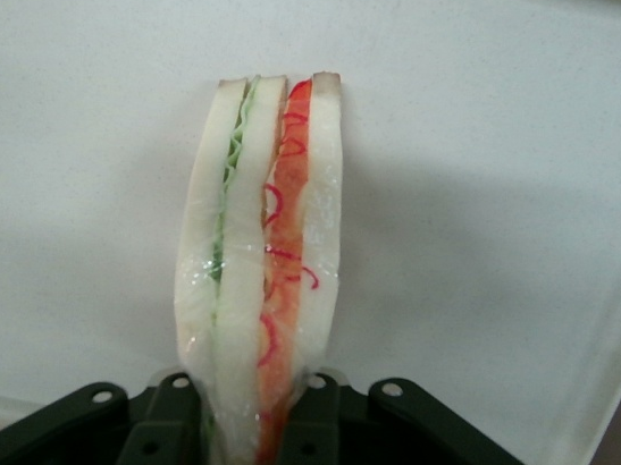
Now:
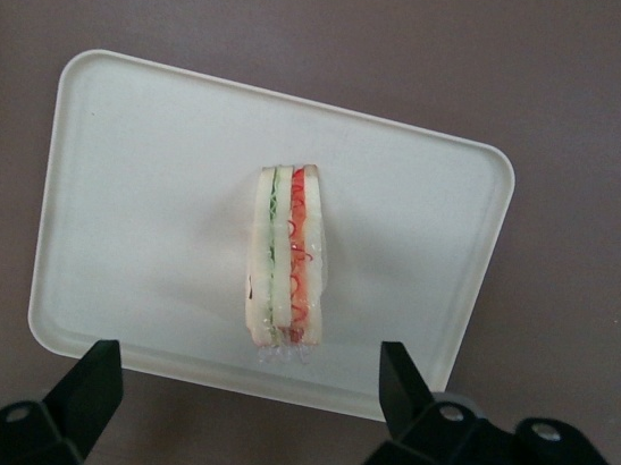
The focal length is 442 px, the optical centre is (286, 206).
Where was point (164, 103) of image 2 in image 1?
out of view
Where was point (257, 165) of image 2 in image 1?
[217, 74]
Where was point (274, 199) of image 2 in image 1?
[244, 136]
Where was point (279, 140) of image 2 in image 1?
[261, 19]
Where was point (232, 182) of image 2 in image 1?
[172, 110]
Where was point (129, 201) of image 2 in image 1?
out of view
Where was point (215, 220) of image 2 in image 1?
[146, 187]
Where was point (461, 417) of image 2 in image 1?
on the gripper
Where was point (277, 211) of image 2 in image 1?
[249, 162]
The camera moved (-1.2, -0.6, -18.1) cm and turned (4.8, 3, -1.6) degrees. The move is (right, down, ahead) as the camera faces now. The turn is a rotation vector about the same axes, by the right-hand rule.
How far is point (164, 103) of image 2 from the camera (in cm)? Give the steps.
Same point in image 1: out of view, so can't triangulate
Estimated depth ≈ 35.7 cm
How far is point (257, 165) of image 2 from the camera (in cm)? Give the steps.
Same point in image 1: (217, 74)
Lens distortion: small
Without the rotation = (217, 74) rotated by (-4.8, -3, 1.6) degrees = (198, 110)
Shift in x = 198 - 257 = -59 px
Pixels from centre = 198 - 286 = -88 px
Depth = (focal length × move right - pixels from centre × move ahead) / shift = (442 × (-1.2) - (-88) × (-18.1)) / (-59) = (-530.4 - 1592.8) / (-59) = -2123.2 / (-59) = 36.0 cm
